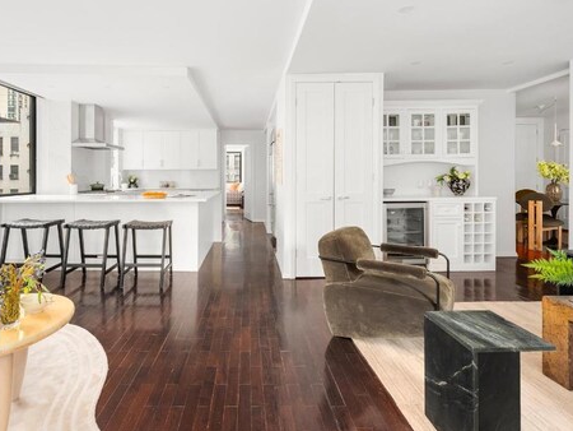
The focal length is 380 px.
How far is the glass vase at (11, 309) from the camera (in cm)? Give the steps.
Edge pixels: (10, 291), (10, 328)
Actual span ≈ 17.5 cm
Span in pixels = 328 - 291 = 37 px
Distance = focal length · actual span / span in pixels = 380 · 17.5 / 37 = 179.7 cm
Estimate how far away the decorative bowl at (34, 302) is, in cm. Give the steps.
Edge pixels: (20, 301), (51, 301)
Actual span ≈ 16.4 cm
Span in pixels = 51 - 20 = 31 px
Distance = focal length · actual span / span in pixels = 380 · 16.4 / 31 = 201.0 cm
